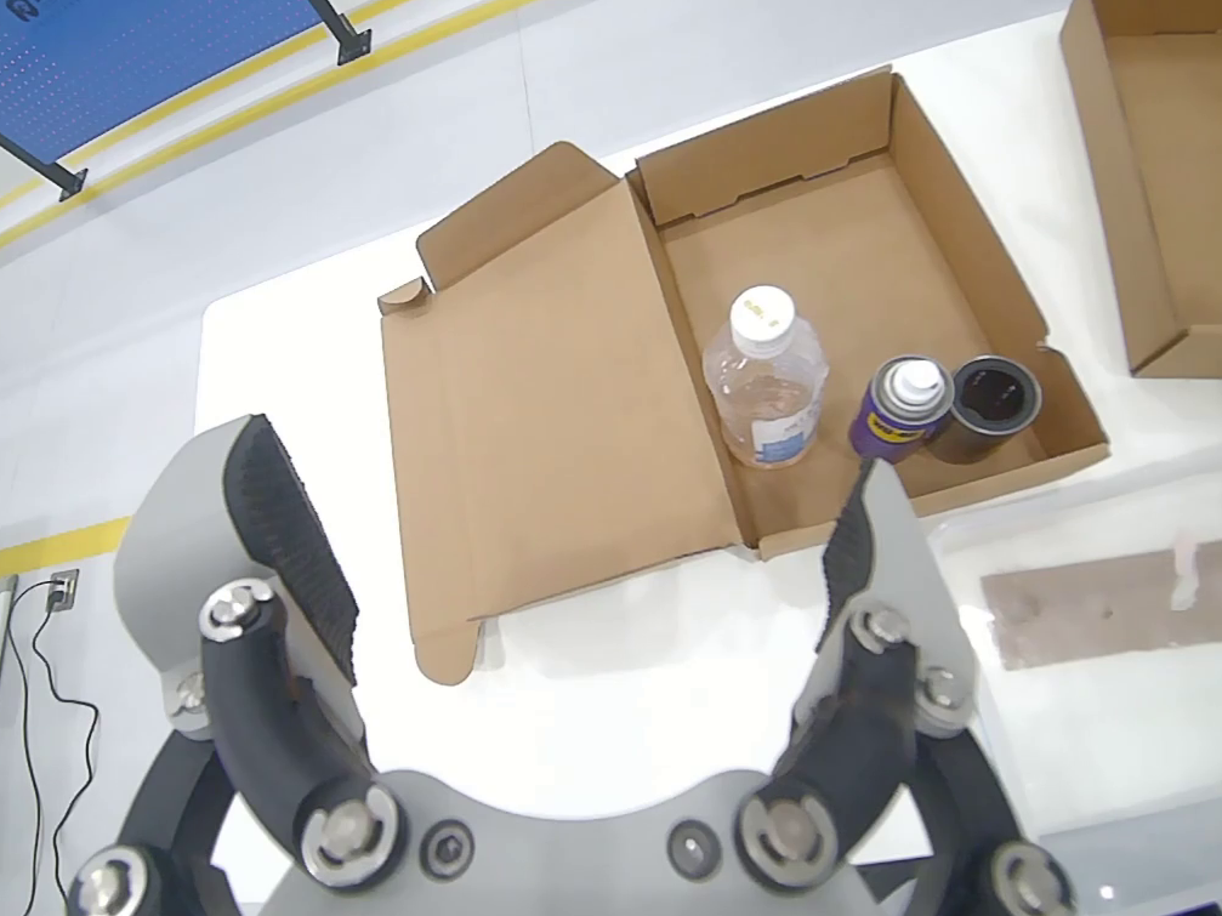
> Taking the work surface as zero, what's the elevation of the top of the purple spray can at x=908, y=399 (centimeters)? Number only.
11
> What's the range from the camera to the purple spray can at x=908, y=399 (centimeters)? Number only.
32
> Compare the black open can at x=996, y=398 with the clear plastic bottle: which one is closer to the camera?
clear plastic bottle
